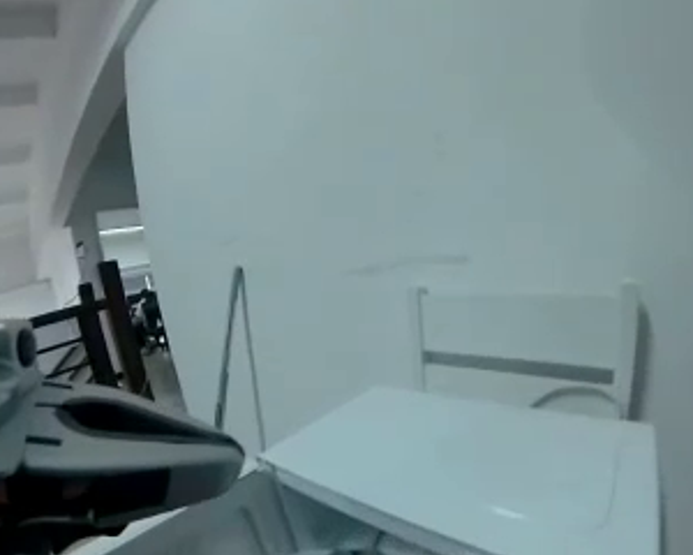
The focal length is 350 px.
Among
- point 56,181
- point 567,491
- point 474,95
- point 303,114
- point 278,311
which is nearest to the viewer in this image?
point 567,491

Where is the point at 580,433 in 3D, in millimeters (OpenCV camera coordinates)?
(289, 175, 344)

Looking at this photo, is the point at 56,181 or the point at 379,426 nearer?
the point at 379,426

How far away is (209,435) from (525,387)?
0.480 meters

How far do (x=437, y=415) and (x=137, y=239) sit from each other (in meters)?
5.852

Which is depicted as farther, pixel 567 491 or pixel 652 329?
pixel 652 329

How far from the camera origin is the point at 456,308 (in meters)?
0.561

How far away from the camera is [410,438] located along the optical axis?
410 millimetres

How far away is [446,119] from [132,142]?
5.081ft

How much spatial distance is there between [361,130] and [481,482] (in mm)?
638

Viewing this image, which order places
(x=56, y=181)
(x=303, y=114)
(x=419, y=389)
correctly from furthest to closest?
1. (x=56, y=181)
2. (x=303, y=114)
3. (x=419, y=389)

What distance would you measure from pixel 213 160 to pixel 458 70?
2.531 ft

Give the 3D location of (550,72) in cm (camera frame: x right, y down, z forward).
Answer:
(28.7, -31.2, 45.6)

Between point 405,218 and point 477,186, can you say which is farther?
point 405,218

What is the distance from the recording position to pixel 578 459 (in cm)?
29.8

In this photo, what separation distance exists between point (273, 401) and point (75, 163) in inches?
114.28

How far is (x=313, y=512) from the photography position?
43.5 centimetres

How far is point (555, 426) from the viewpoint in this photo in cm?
37.4

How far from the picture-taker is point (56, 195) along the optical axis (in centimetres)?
307.6

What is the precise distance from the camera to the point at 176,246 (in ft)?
4.302

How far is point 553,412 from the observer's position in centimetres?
40.9

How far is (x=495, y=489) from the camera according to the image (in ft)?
0.918

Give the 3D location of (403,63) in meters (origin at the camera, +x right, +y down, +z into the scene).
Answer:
(0.097, -0.390, 0.614)
